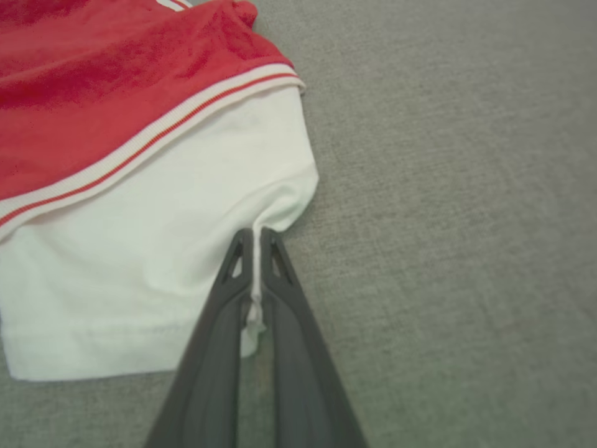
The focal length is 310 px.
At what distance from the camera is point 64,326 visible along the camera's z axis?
0.090m

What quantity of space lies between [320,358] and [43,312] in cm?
9.3

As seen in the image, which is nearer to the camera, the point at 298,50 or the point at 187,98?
the point at 187,98

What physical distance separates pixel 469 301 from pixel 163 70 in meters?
0.165

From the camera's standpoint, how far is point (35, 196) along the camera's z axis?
107 millimetres

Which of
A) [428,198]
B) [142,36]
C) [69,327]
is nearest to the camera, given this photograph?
[69,327]

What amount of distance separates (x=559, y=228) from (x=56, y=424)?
179 millimetres

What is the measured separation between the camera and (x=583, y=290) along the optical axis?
0.104 m

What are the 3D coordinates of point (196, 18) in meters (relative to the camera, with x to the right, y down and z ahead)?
(-0.052, -0.106, 0.149)

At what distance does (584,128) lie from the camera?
0.132m

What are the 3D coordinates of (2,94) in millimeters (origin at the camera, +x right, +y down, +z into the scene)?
(-162, -71, 142)

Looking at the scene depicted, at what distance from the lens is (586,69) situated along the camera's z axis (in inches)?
5.90

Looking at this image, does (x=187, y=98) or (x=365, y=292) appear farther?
(x=187, y=98)

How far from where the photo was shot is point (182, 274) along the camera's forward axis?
100 millimetres

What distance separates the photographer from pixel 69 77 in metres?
0.141

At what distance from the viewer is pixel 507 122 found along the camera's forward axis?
0.134m

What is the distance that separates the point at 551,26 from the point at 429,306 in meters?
0.173

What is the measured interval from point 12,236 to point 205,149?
8.0 centimetres

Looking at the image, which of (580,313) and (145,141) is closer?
(580,313)

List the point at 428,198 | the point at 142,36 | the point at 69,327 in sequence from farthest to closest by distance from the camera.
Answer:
the point at 142,36 > the point at 428,198 > the point at 69,327

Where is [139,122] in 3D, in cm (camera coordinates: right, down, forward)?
(-7.3, -4.7, 13.2)

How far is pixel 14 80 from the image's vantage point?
140mm

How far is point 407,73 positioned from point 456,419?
14.1 centimetres
